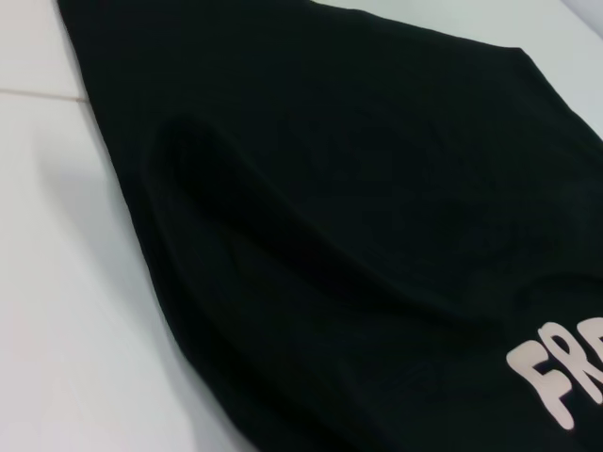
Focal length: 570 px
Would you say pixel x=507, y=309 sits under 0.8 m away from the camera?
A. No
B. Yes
B

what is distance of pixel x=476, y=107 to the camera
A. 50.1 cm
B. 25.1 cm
A

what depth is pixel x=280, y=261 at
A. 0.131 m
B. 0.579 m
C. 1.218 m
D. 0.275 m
D

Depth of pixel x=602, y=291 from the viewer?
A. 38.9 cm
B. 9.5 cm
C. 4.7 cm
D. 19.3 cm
A

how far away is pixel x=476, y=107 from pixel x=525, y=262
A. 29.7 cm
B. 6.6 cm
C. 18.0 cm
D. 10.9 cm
C

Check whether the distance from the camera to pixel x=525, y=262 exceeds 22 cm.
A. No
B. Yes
B

